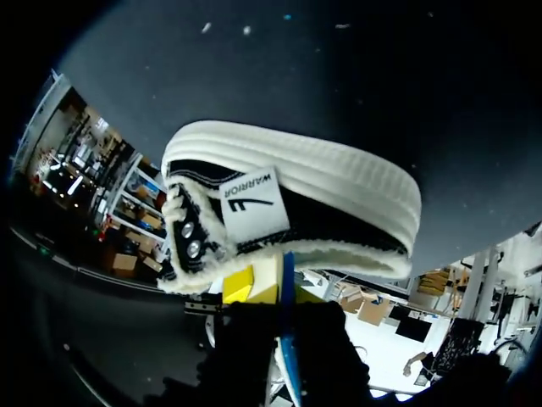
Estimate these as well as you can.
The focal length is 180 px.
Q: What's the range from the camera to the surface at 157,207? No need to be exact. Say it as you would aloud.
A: two hundred thirty-five centimetres
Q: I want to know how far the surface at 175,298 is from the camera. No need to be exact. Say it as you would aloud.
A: three hundred forty-five centimetres
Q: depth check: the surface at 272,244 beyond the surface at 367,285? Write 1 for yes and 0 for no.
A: 0
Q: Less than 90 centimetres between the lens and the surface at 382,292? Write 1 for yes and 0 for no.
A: 0
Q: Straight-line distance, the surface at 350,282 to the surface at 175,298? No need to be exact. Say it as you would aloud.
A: four hundred eleven centimetres
